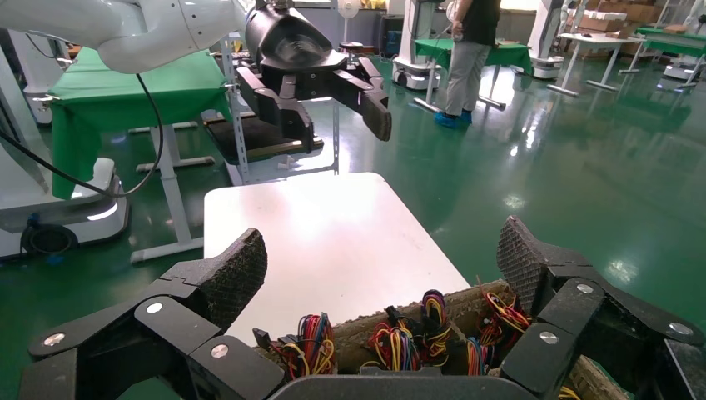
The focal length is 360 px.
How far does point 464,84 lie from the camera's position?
325.2 centimetres

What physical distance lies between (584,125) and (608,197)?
4.982 feet

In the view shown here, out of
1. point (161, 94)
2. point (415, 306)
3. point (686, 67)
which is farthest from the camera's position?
point (686, 67)

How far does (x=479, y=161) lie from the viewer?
284.3cm

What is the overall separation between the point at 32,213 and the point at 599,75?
22.286ft

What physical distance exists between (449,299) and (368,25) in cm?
574.2

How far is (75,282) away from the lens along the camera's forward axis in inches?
66.48

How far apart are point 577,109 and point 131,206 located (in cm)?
441.8

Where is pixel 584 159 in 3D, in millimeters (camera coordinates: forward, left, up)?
(2966, -1880, 366)

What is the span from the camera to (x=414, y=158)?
111.65 inches

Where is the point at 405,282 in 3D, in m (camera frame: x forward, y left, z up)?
(0.823, -0.114, -0.176)

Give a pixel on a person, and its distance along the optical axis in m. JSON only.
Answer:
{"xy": [474, 50], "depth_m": 3.094}

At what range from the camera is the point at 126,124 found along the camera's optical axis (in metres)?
1.391

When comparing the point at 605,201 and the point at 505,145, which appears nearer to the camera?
the point at 605,201

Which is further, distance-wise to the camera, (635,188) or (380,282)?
(635,188)

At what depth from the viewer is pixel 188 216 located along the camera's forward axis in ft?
6.951

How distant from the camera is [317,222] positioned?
3.301 feet

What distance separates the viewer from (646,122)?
3.772 metres

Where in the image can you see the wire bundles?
[390, 342]
